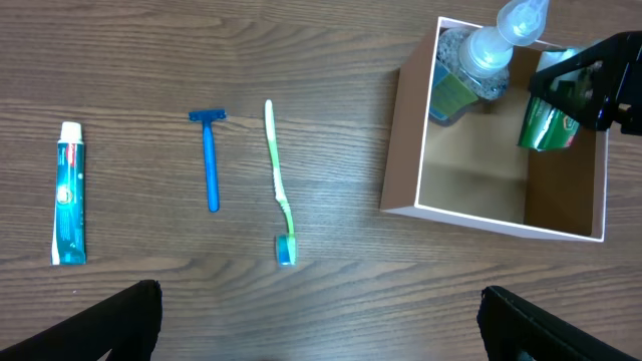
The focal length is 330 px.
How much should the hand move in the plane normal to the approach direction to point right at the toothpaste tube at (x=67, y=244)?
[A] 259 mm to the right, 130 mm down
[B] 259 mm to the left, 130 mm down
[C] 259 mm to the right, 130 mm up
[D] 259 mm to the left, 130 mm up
B

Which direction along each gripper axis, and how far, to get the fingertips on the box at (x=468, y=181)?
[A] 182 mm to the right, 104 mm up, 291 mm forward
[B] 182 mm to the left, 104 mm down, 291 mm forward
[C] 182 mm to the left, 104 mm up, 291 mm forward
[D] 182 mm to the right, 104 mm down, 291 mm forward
D

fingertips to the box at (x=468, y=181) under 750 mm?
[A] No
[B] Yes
B

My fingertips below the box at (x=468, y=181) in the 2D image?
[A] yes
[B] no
A

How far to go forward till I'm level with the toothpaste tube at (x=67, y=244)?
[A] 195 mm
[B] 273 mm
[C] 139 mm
A

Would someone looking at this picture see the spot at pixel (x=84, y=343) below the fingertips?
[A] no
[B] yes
B

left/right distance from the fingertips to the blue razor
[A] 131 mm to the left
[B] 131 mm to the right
A

